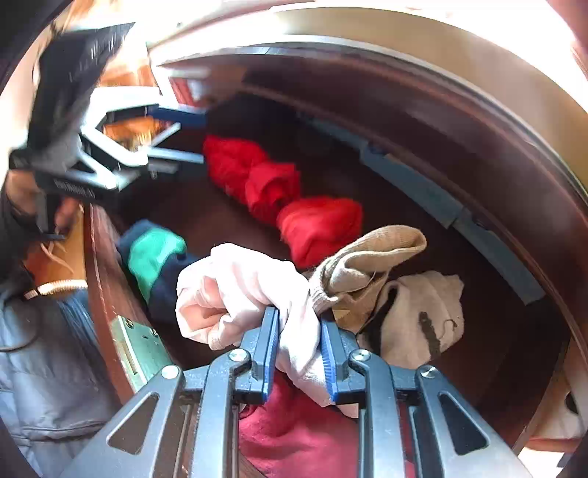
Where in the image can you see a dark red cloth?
(294, 423)

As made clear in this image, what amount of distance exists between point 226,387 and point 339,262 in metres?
0.068

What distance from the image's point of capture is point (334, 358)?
3.01 inches

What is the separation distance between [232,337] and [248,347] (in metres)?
0.036

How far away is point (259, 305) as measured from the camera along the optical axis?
107mm

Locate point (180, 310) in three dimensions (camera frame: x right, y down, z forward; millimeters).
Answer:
(-71, 35, 122)

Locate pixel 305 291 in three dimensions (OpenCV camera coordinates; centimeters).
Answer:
(0.4, 1.7, 10.0)

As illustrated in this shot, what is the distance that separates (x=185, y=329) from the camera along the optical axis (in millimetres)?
122

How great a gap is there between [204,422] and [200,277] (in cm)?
8.4

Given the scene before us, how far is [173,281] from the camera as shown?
0.162 m

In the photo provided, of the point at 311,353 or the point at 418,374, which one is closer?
the point at 418,374

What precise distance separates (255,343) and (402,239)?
0.269 feet

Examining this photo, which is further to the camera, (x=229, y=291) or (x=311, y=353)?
(x=229, y=291)

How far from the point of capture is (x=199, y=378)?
2.66 inches

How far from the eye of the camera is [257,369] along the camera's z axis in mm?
71

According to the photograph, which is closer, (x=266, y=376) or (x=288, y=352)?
(x=266, y=376)

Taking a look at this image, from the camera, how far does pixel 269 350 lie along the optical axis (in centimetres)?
7.9

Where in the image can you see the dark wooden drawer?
(106,276)

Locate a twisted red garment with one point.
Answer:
[279,188]

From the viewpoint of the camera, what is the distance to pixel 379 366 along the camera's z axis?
7.1 cm
